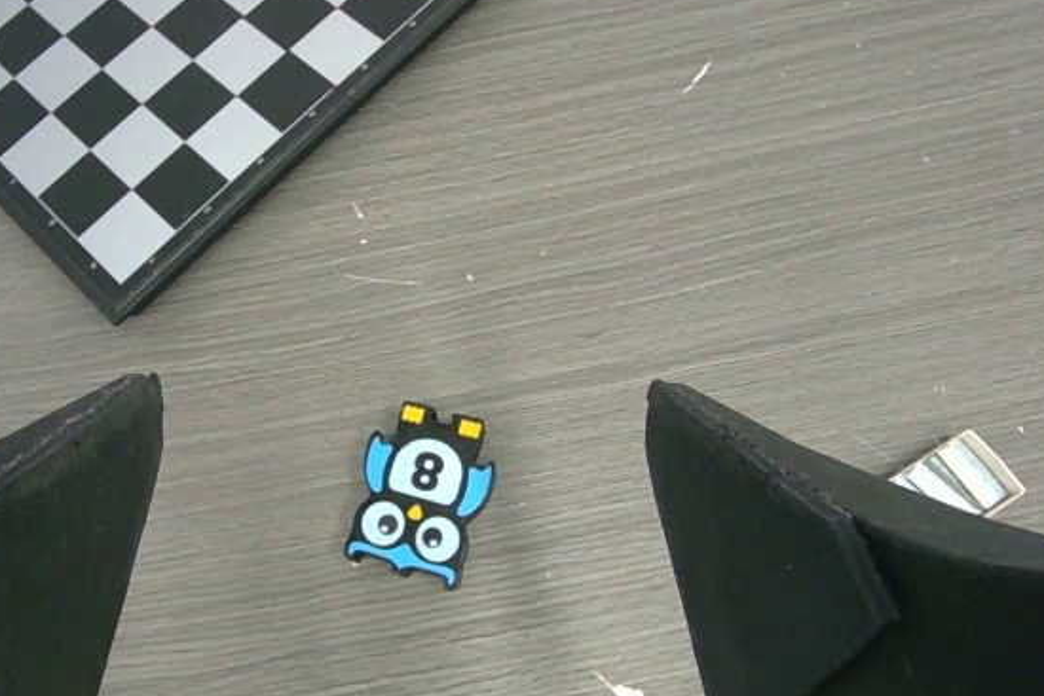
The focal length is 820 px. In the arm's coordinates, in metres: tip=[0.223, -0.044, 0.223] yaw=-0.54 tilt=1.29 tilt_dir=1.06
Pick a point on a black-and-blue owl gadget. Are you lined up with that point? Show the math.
Black-and-blue owl gadget: pixel (422, 497)
Spot straight below the gripper: (457, 537)
Offset right in the picture: about -0.014 m
Offset up in the picture: about 0.016 m
Picture right, in the arm's axes = (cos(yaw), sin(yaw)) = (cos(-0.54), sin(-0.54)) = (0.858, -0.514)
Picture up, in the arm's axes = (-sin(yaw), cos(yaw)) = (0.514, 0.858)
Move = offset right * picture right + offset up * picture up = -0.014 * (0.858, -0.514) + 0.016 * (0.514, 0.858) = (-0.004, 0.021) m
Goal = tip + move = (0.223, -0.044) + (-0.004, 0.021) = (0.219, -0.023) m
Length of the move = sqrt((-0.004)^2 + 0.021^2) = 0.021 m
Lined up (within 0.02 m)? 0.021 >= 0.02, so no
